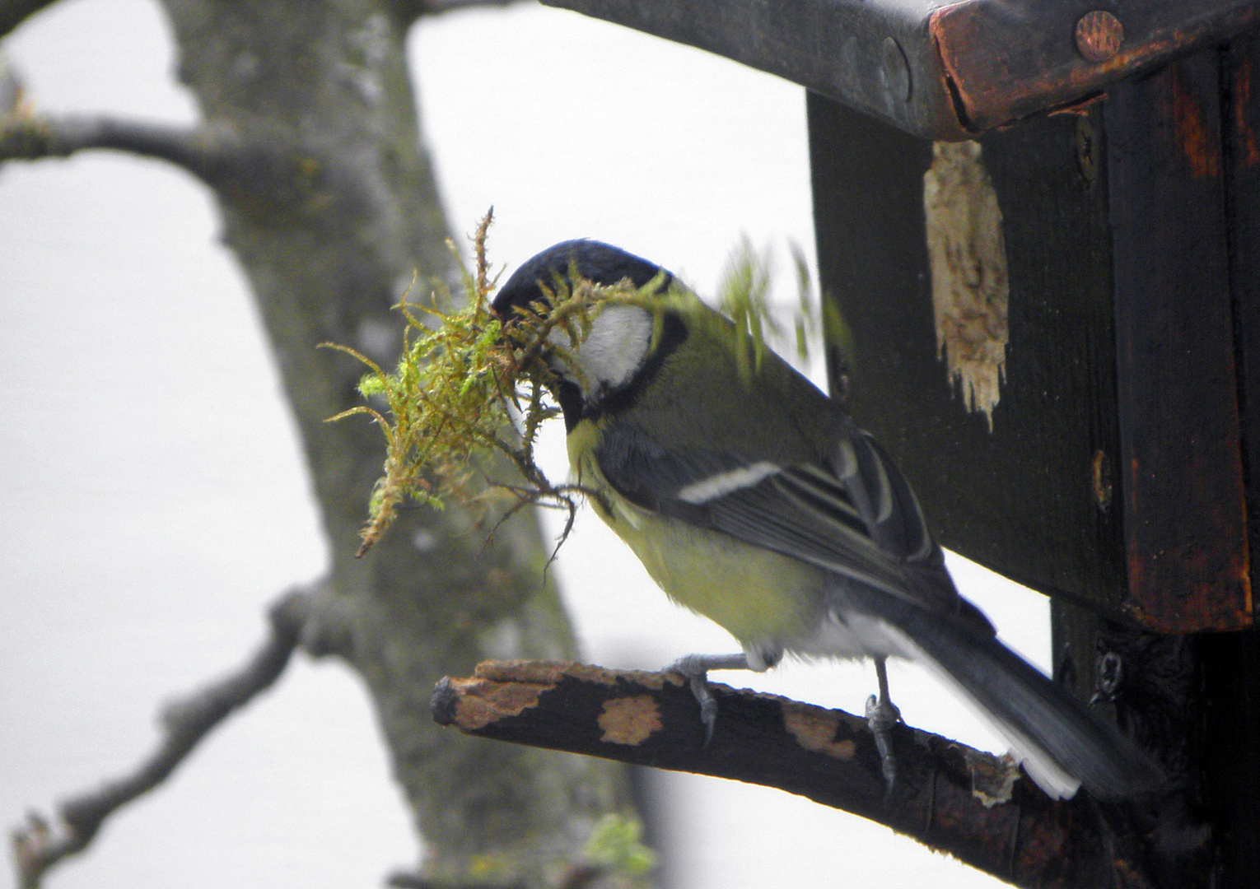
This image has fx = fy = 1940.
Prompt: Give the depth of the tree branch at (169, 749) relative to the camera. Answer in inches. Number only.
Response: 17.0

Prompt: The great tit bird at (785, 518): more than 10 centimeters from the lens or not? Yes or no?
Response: Yes.

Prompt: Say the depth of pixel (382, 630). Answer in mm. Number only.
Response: 427

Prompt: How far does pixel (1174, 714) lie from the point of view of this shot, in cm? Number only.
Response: 30.0

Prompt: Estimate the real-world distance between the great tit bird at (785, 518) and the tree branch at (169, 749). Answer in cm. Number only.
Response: 18.2

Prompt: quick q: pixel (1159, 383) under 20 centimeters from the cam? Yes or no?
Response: No.

